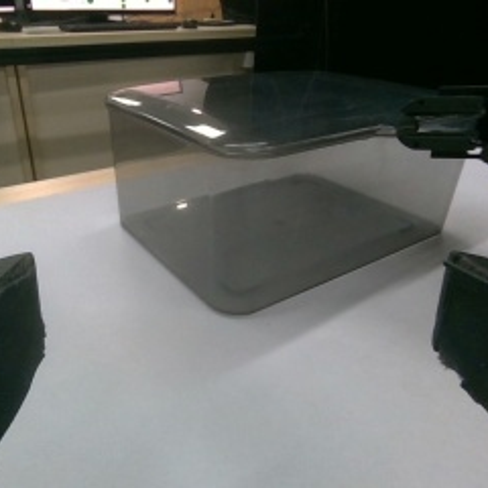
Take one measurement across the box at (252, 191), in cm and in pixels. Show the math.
Physical size ≈ 24.9 cm
Opposite edges: (121, 207), (460, 166)
Size in pixels = √((460 − 121)² + (207 − 166)²) = 341 px
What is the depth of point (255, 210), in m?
0.225
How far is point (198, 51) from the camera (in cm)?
126.3
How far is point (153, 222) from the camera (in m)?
0.301
